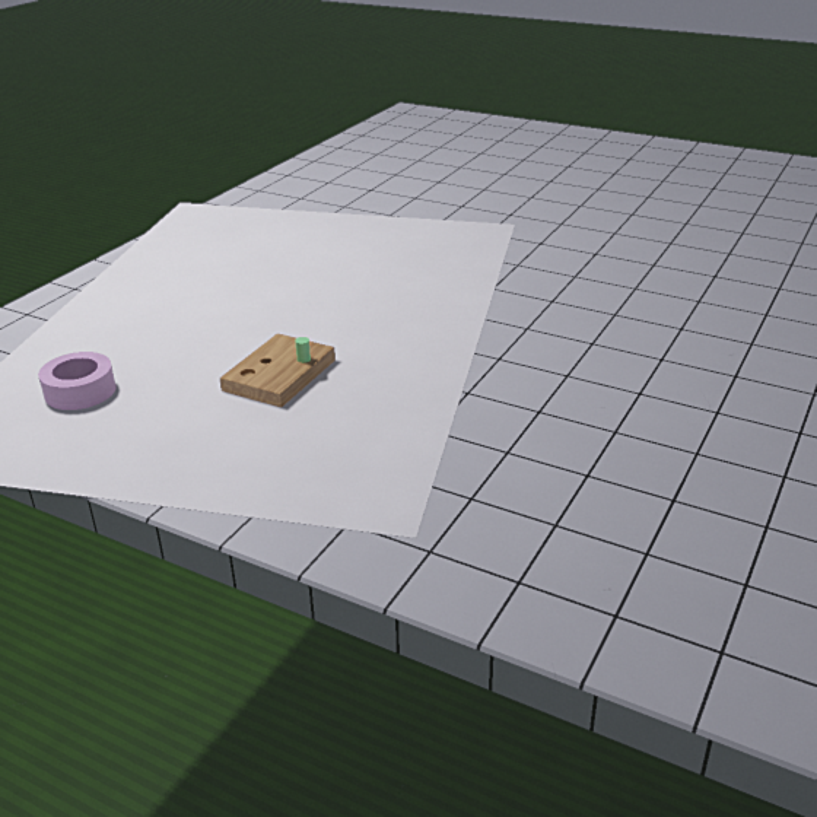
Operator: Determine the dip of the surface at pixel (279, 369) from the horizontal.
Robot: 0 deg
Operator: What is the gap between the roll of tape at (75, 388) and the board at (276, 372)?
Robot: 78 mm
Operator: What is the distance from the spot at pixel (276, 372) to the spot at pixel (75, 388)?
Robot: 140 mm
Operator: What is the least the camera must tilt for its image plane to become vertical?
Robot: 33 deg
